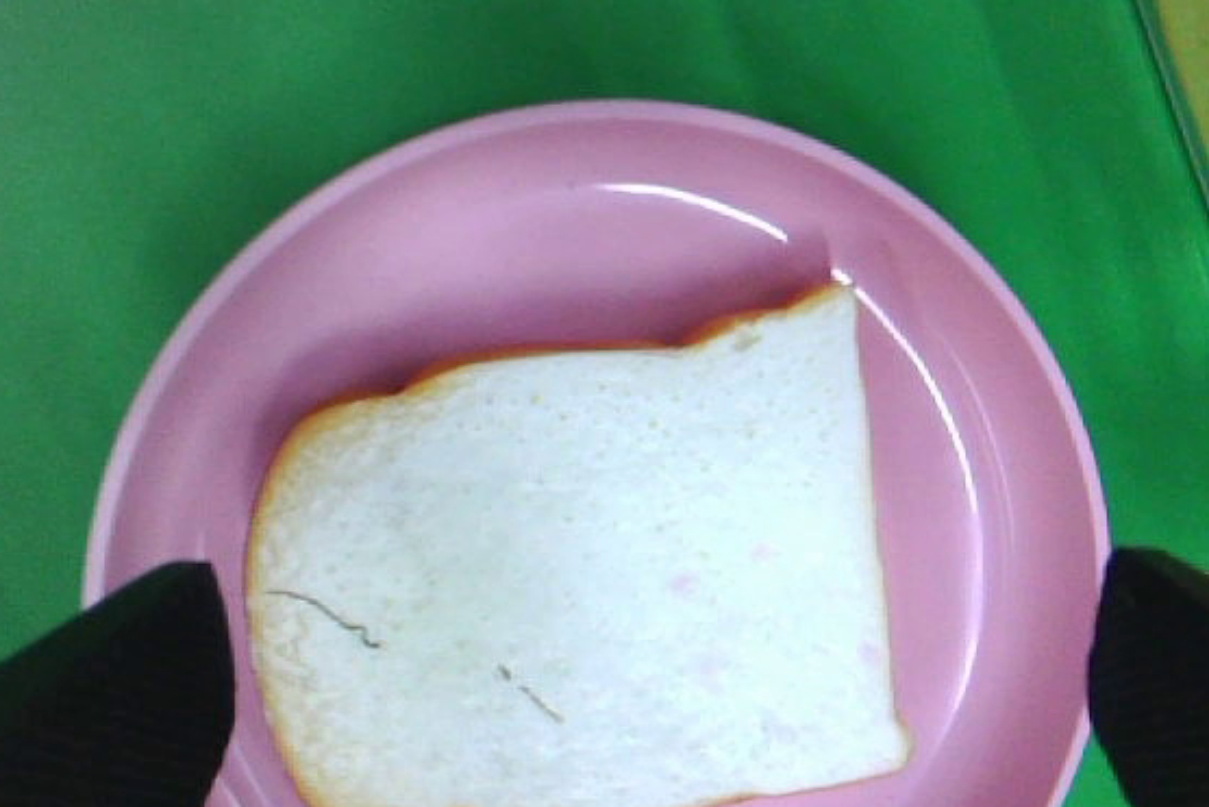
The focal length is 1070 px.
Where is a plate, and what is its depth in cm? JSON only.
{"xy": [575, 222], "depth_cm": 23.8}
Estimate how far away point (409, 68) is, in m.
0.235
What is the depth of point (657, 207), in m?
0.242
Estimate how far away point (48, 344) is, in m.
0.225
